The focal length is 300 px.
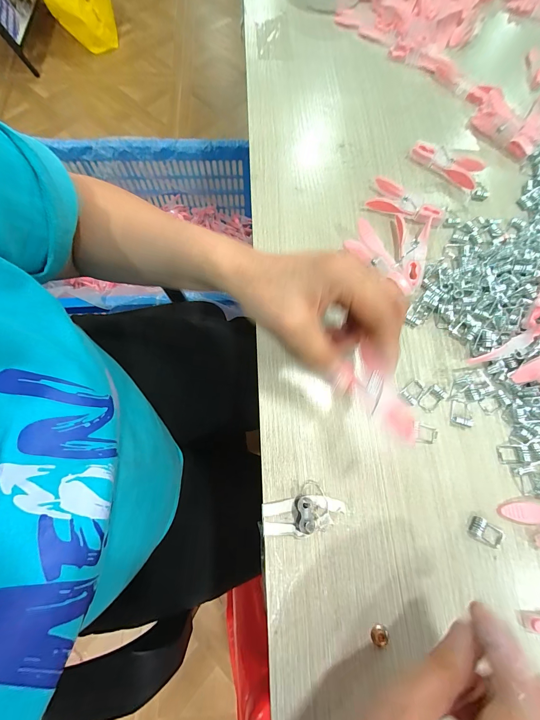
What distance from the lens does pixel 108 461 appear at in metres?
0.202

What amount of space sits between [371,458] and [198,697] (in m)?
0.934

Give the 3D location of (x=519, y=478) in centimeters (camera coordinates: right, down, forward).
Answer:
(20.0, 9.5, 24.0)

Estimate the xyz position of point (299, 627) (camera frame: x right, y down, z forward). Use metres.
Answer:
(0.020, 0.179, 0.201)

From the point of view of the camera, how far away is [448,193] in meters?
0.327

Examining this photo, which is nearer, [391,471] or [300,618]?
[300,618]

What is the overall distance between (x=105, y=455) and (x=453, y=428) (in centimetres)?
26.7

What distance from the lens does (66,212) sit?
0.763 ft

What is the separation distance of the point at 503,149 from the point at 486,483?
371 mm

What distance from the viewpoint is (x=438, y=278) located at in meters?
0.283

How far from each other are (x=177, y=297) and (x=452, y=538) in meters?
0.548

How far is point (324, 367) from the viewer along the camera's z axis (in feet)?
0.808

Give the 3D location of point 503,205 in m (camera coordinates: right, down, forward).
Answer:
(0.252, -0.168, 0.324)

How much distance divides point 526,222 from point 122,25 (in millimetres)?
1642

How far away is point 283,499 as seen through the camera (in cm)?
22.4

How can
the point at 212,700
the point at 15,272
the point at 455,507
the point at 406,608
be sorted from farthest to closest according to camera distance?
the point at 212,700
the point at 455,507
the point at 406,608
the point at 15,272

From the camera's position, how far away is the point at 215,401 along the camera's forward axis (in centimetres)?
37.9

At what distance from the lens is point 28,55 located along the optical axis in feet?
3.865

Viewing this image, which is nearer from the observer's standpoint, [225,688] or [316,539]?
[316,539]

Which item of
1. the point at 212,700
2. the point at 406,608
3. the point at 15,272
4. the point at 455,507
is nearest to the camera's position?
the point at 15,272

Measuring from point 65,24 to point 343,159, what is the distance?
160.3cm

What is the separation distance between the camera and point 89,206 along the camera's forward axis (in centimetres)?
25.3
